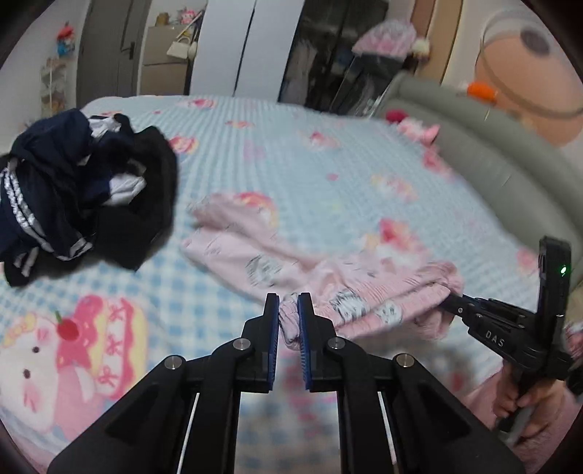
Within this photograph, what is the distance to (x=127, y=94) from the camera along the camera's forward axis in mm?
1550

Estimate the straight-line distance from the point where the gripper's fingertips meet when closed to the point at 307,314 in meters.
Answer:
0.025

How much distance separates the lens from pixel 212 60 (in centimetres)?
130.3

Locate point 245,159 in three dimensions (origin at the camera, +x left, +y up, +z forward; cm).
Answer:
(10.6, 21.7, 55.7)

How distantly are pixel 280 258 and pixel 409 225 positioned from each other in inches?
15.77

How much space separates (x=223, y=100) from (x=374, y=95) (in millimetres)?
1639

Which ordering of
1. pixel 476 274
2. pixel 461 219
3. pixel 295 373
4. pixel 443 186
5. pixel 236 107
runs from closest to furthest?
pixel 295 373, pixel 476 274, pixel 461 219, pixel 443 186, pixel 236 107

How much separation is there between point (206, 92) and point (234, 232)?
1.830 m

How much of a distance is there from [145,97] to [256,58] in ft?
3.368

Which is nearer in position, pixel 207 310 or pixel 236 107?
pixel 207 310

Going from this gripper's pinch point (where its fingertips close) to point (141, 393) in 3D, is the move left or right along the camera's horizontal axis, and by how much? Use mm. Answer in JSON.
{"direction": "left", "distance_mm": 48}

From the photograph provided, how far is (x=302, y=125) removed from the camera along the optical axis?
35.29 inches

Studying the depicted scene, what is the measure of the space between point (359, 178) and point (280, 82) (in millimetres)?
1532

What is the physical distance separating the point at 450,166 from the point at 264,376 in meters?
1.121

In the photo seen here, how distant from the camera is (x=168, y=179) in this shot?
12.72 inches

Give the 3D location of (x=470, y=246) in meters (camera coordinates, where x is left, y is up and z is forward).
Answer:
(-0.492, -0.012, 0.454)

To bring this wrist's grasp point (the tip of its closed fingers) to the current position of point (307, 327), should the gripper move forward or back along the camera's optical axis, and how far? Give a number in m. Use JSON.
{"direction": "back", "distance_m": 0.032}

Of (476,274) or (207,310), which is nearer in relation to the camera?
(207,310)

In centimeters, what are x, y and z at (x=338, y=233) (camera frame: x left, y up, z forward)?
(-9.3, 1.5, 39.5)

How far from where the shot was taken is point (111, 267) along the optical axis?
0.226 m

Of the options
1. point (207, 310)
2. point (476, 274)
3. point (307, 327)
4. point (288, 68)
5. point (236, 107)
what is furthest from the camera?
point (288, 68)

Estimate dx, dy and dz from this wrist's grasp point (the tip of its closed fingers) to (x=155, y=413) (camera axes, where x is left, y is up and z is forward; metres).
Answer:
(0.039, -0.016, -0.087)

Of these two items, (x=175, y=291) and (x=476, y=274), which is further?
(x=476, y=274)

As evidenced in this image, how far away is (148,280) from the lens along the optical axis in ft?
0.763

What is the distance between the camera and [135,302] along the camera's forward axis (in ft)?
0.660

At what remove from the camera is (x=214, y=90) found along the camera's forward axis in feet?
4.926

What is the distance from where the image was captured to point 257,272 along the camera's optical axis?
263mm
